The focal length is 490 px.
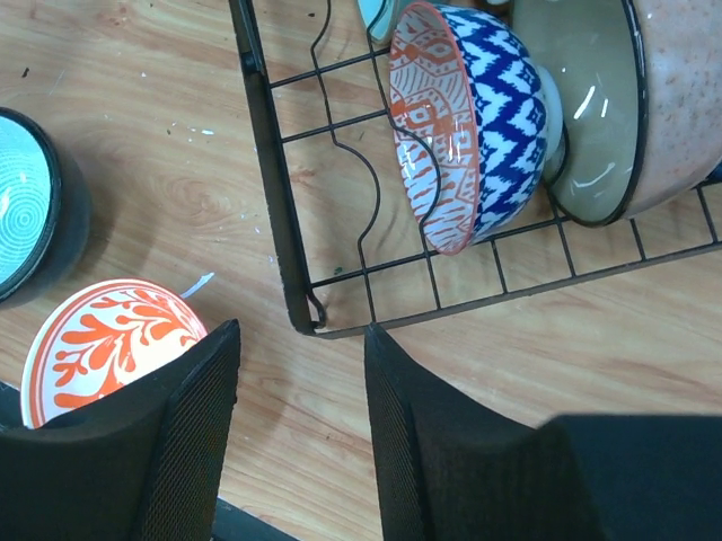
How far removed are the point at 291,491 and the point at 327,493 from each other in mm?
22

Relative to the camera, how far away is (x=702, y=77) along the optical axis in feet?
0.573

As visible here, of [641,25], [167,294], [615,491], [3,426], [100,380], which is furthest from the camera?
[3,426]

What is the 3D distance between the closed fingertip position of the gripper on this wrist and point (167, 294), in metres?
0.132

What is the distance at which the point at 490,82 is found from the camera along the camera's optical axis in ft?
0.596

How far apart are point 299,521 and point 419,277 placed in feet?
0.522

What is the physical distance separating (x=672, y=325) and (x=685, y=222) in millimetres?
58

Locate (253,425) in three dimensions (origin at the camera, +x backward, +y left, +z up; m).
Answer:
(-0.291, 0.066, -0.094)

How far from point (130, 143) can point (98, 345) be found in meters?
0.143

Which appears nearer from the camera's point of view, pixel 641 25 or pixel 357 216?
pixel 641 25

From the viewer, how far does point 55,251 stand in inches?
10.14

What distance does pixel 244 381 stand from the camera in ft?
0.969

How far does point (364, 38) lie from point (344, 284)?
164 mm

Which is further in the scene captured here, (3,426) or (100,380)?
(3,426)

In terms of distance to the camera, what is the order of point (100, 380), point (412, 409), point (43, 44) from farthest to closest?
point (43, 44), point (100, 380), point (412, 409)

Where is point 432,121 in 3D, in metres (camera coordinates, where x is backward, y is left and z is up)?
(-0.280, -0.040, 0.085)

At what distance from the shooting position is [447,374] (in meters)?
0.284

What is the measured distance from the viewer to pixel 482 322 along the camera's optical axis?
287mm

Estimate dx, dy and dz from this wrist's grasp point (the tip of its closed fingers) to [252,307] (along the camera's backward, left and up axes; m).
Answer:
(-0.154, 0.050, -0.004)

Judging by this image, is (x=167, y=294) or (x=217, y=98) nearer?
(x=167, y=294)

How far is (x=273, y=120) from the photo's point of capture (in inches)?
11.44

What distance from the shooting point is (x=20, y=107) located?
34.2 centimetres

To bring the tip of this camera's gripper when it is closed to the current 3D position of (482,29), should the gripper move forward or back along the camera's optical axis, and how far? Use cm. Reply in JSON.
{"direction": "forward", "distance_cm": 4.1}

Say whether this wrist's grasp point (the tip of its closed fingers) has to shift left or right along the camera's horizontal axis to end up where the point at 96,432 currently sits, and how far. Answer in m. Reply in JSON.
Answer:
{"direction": "left", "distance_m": 0.018}

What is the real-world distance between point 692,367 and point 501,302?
102 millimetres

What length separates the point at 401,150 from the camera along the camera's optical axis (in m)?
0.301

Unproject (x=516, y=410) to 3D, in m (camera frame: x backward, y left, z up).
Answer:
(-0.278, -0.086, -0.078)
